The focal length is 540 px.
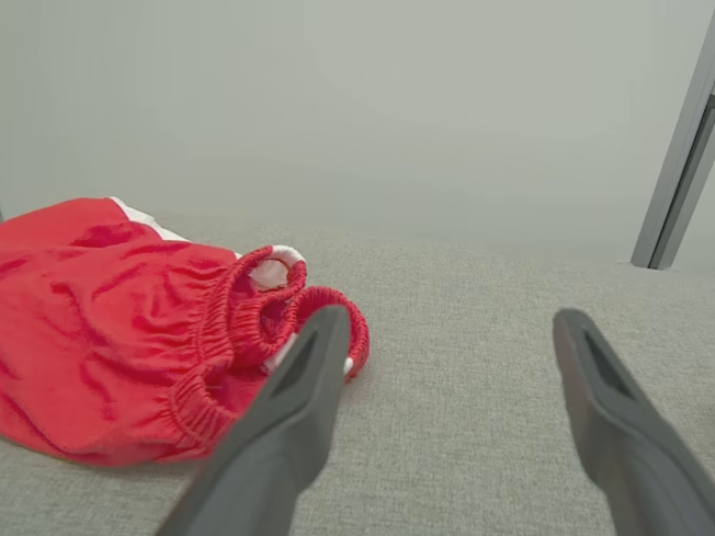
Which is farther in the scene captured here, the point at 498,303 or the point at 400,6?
the point at 400,6

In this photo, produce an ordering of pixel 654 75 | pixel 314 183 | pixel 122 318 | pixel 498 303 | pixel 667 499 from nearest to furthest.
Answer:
pixel 667 499 → pixel 122 318 → pixel 498 303 → pixel 654 75 → pixel 314 183

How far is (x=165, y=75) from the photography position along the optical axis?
2.506ft

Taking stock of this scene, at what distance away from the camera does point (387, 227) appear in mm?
788

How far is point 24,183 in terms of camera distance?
89.2 centimetres

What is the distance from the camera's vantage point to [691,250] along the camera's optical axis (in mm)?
710

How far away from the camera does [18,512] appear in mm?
225

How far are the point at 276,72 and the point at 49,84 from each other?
0.312 m

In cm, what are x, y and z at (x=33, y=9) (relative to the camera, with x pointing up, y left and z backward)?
(32.3, 39.8, -75.8)

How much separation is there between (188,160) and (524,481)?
703mm

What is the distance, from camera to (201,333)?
0.270 meters

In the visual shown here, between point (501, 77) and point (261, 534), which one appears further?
point (501, 77)

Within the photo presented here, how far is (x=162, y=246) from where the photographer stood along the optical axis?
13.58 inches

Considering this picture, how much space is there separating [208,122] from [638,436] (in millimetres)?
781

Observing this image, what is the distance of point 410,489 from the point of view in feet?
0.743

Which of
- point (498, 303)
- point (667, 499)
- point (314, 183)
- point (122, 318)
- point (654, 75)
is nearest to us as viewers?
point (667, 499)

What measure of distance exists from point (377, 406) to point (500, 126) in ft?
1.715

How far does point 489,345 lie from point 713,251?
58.6 centimetres

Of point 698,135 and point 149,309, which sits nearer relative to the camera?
point 149,309

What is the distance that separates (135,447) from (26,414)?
0.205 ft

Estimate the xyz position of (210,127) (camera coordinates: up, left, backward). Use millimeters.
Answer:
(188, 192, -784)

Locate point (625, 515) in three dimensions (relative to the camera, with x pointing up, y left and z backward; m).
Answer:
(-0.033, -0.035, -0.064)

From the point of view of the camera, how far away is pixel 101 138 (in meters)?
0.828
